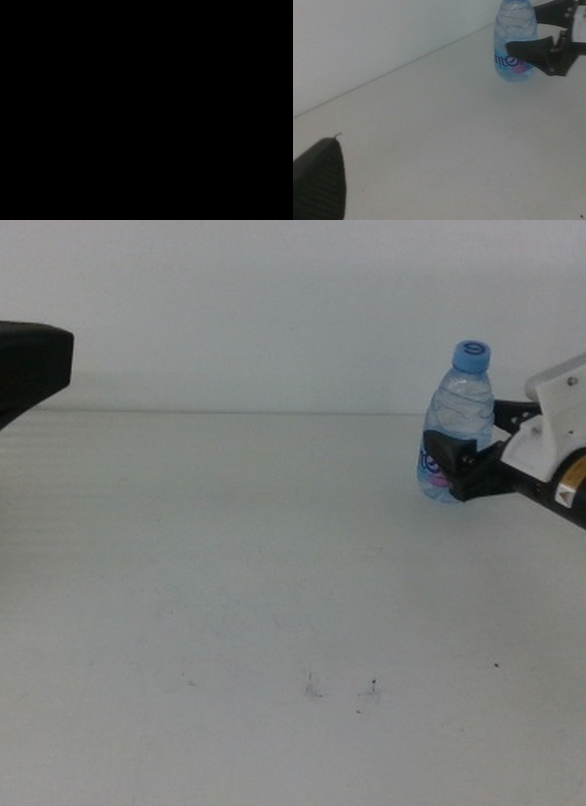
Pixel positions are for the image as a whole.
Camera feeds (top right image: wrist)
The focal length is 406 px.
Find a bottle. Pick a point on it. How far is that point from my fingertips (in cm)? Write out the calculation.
Where the fingertips would meet: pixel (472, 158), depth ≈ 11.9 cm
Bottle: pixel (514, 35), depth ≈ 57.3 cm
Ahead = object depth − fingertip depth = 57.3 − 11.9 = 45.4 cm
Right of the fingertips ≈ 7.3 cm
Down from the fingertips ≈ -6.4 cm
Distance = √(ahead² + right² + down²) = √(45.4² + 7.3² + (-6.4)²) = 46.4 cm
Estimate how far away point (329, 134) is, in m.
0.602
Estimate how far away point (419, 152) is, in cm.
56.1
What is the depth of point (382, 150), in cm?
57.0
